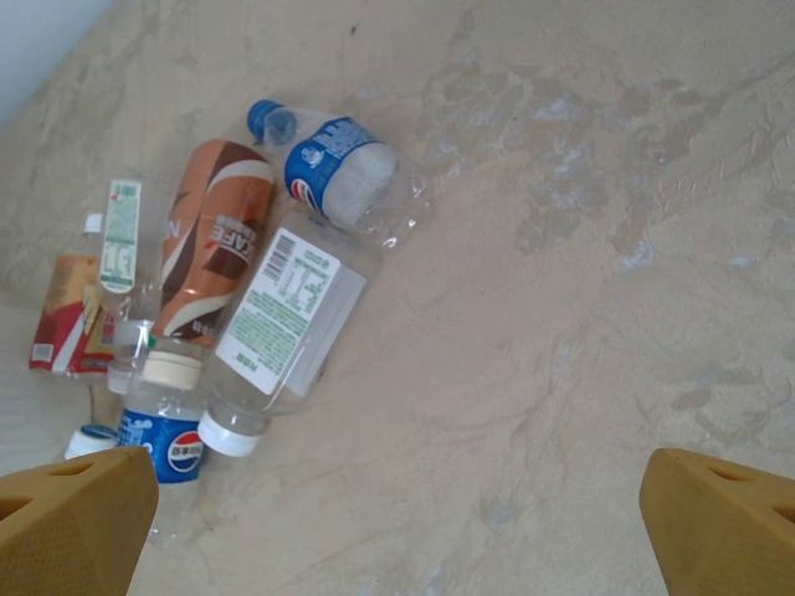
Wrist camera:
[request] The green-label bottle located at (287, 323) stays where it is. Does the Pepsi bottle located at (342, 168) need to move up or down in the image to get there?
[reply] Down
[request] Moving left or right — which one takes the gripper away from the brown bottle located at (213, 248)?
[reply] Right
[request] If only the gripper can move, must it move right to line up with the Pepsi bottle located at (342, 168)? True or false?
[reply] False
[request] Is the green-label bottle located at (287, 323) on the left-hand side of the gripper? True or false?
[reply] True
